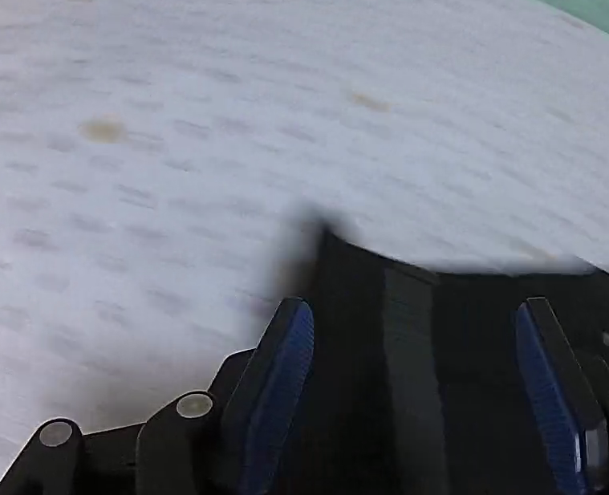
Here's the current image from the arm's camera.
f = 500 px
What is the Euclidean distance between the floral bedspread near 188,128 and the surface at 34,330?
[1] 19.0cm [2] 36.9cm [3] 138.4cm [4] 71.4cm
1
Estimate how far the surface at 153,292 lies from the surface at 597,433 in the physical scene.
[1] 12.7cm [2] 6.2cm [3] 25.7cm [4] 3.1cm
3
Camera distance of the floral bedspread near 188,128?
[1] 60.3cm [2] 99.7cm [3] 36.5cm [4] 22.1cm
3
Is the surface at 597,433 nearer than 5cm to the camera or not?
[1] Yes [2] No
2
What's the camera's distance to the surface at 34,330?
[1] 49.4cm [2] 25.4cm [3] 96.1cm
2
The surface at 604,27 closer than the surface at 248,186?
[1] Yes [2] No
2
How far is the surface at 489,274 from me, looking through this camera?
[1] 72.3cm [2] 155.3cm [3] 333.7cm [4] 33.6cm
4
Which is closest to the camera between the surface at 561,51 and the surface at 153,292?
[1] the surface at 561,51 [2] the surface at 153,292
2
